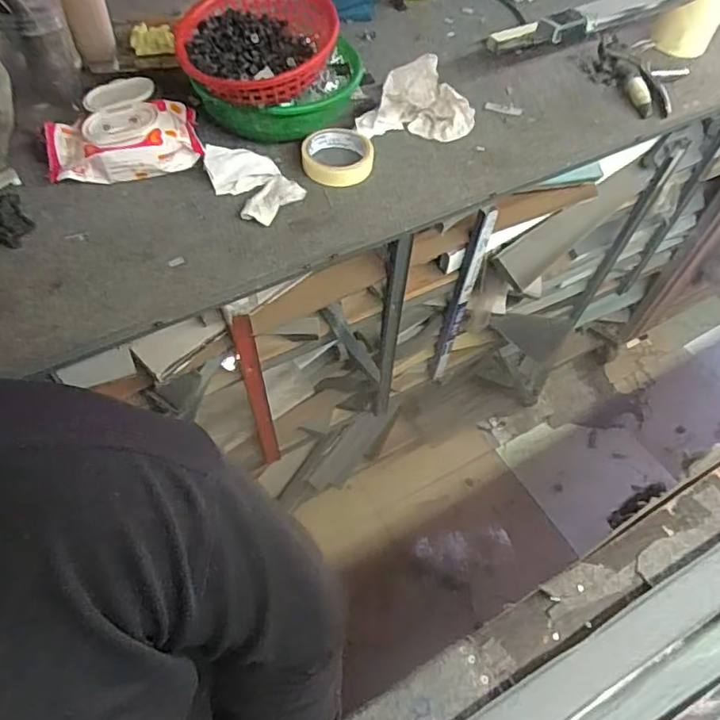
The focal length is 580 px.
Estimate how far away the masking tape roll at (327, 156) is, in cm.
77.5
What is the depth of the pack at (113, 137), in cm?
73.3
